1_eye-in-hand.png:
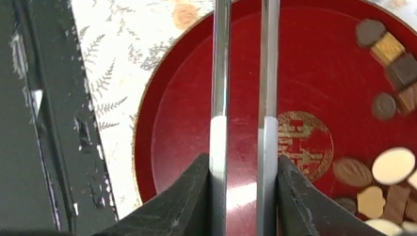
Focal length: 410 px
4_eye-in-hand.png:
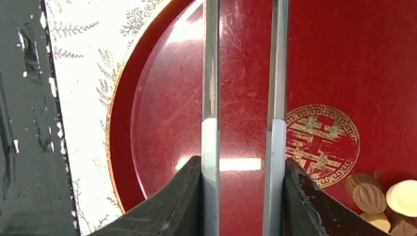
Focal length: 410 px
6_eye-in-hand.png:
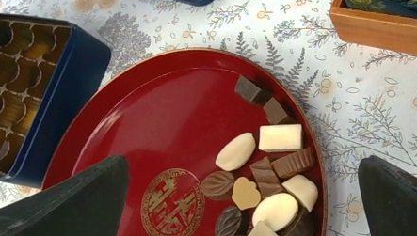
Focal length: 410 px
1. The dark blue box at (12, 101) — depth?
20 inches.
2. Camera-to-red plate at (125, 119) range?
18 inches.
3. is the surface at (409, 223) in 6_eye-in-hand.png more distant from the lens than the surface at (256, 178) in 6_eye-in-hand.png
No.
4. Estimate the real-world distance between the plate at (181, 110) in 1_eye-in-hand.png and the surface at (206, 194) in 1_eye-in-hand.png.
12 inches.
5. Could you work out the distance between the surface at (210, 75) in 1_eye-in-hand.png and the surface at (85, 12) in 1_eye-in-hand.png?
6 inches.
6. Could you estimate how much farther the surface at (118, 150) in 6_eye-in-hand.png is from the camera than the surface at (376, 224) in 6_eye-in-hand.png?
12 inches.
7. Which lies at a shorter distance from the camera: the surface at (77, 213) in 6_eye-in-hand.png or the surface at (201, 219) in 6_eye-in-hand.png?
The surface at (77, 213) in 6_eye-in-hand.png.
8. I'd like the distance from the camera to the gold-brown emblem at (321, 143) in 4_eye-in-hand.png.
12 inches.
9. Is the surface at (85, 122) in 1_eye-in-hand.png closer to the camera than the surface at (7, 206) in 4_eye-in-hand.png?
No.
